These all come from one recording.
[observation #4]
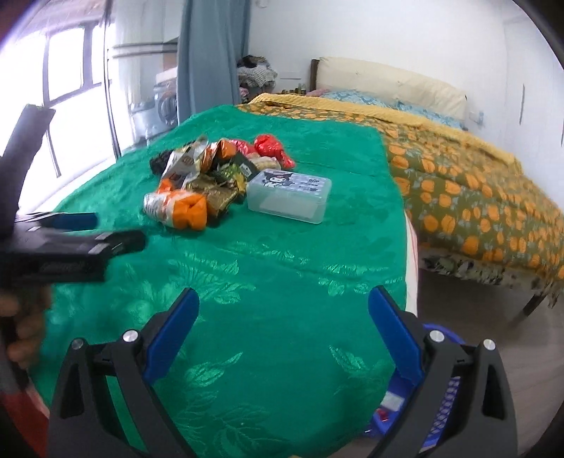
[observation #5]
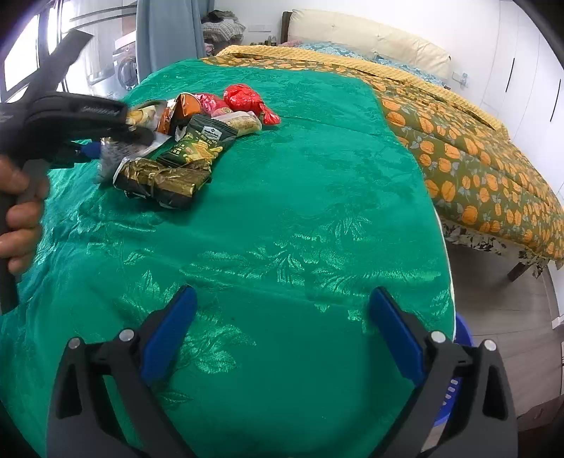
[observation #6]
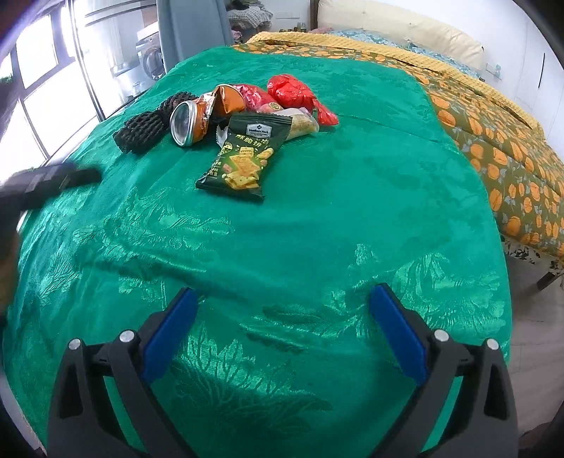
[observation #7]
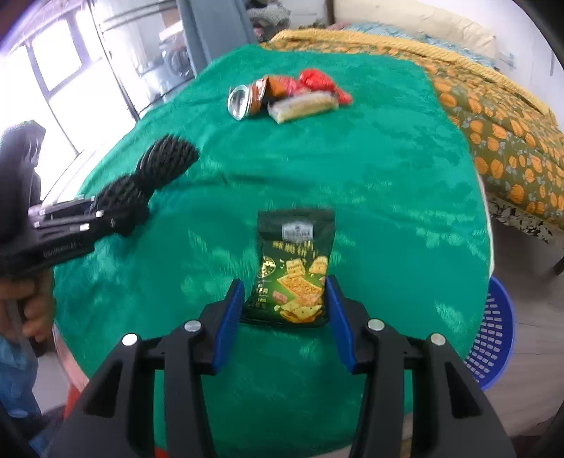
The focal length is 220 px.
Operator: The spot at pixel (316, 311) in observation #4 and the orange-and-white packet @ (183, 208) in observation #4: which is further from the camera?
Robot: the orange-and-white packet @ (183, 208) in observation #4
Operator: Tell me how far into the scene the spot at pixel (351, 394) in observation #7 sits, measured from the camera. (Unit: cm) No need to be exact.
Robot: 9 centimeters
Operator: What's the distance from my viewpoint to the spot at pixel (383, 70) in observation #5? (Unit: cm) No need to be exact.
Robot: 79 centimeters
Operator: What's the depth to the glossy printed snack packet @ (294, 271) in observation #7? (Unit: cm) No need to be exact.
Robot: 12 centimeters
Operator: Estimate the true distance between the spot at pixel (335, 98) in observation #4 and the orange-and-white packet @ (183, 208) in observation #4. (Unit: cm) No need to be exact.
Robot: 194 centimeters
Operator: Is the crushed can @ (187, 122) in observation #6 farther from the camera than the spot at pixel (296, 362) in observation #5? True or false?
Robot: true
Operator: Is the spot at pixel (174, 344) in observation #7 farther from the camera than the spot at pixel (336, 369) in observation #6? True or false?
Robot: false
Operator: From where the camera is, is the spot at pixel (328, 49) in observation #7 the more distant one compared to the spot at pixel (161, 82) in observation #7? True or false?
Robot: false
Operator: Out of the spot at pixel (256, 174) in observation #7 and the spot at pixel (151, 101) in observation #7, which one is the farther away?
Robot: the spot at pixel (151, 101) in observation #7
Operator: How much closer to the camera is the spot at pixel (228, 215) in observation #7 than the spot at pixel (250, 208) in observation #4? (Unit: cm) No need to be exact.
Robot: 7 centimeters
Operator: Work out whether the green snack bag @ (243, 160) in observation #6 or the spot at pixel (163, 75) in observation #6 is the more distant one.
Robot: the spot at pixel (163, 75) in observation #6
